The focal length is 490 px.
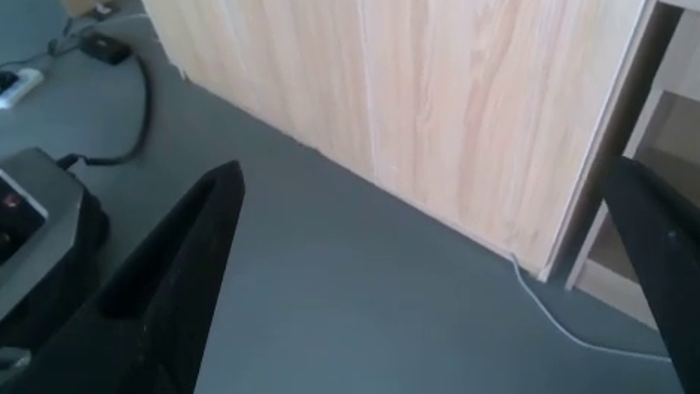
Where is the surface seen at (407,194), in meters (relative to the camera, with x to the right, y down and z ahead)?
(0.131, -0.006, 1.081)

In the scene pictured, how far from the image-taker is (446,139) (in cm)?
89.0

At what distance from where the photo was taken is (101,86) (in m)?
1.47

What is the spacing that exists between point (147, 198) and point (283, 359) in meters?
0.53

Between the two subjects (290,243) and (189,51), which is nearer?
(290,243)

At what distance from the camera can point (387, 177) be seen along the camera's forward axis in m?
1.09

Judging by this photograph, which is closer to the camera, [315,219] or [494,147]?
[494,147]

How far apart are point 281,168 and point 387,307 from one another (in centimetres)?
44.7

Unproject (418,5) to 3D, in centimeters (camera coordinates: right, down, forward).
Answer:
(10.6, -29.1, 74.4)

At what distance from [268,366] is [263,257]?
23.8cm

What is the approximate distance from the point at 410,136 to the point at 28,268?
0.73 meters

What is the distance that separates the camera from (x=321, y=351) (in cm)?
96.7

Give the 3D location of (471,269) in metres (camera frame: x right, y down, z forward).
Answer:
(0.263, 0.156, 1.042)

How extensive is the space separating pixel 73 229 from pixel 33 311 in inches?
6.25

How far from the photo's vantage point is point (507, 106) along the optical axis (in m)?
0.76

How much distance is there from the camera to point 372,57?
34.55 inches

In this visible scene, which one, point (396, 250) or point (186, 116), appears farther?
point (186, 116)

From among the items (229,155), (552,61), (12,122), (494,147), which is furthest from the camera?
(12,122)

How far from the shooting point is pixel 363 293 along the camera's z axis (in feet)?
3.39

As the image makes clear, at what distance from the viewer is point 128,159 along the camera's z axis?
129.4cm

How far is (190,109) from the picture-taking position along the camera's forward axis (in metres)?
1.39

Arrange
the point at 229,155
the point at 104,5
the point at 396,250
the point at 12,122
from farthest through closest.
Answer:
the point at 104,5 > the point at 12,122 > the point at 229,155 > the point at 396,250

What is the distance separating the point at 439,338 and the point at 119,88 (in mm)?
1141
